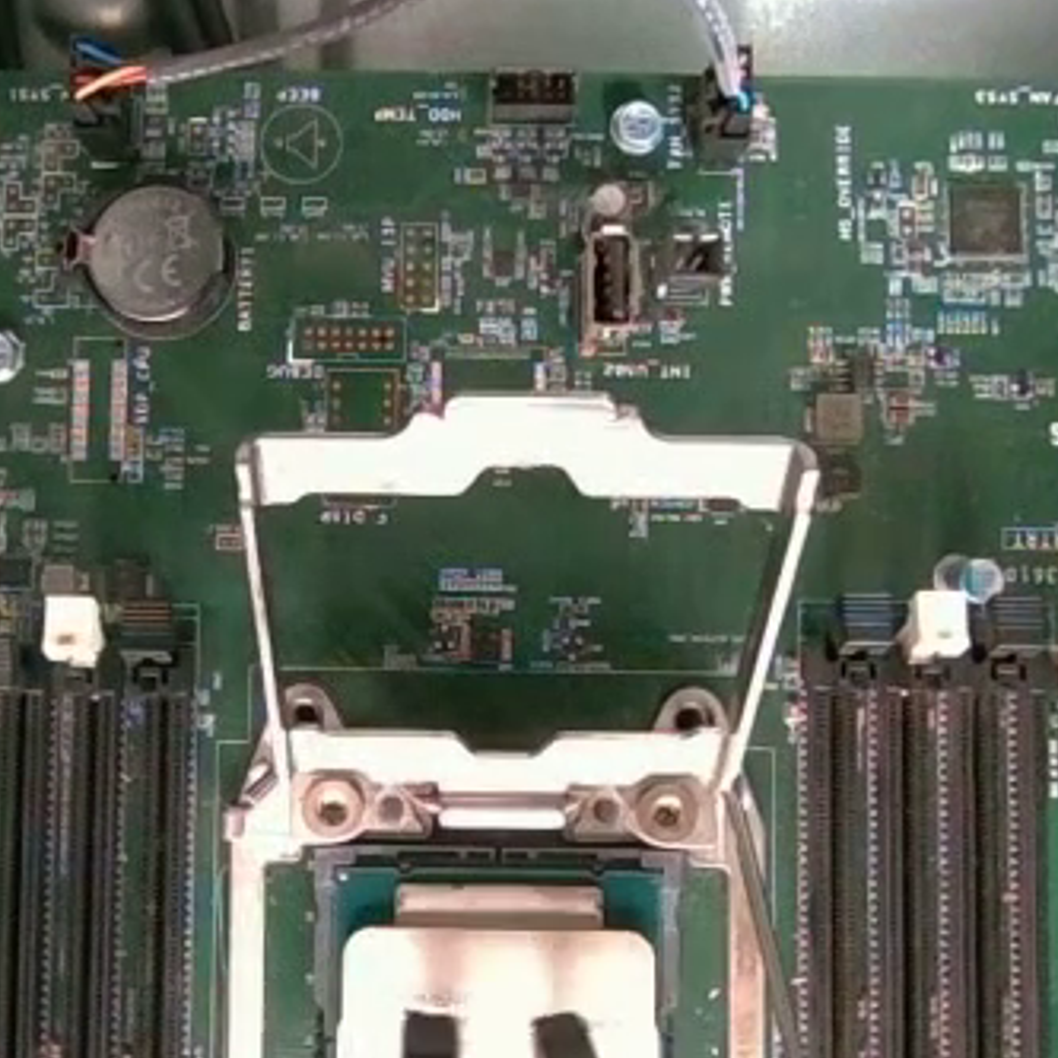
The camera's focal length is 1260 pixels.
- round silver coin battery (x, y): [160, 252]
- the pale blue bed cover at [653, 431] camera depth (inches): Not in this picture.
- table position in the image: Table not visible.
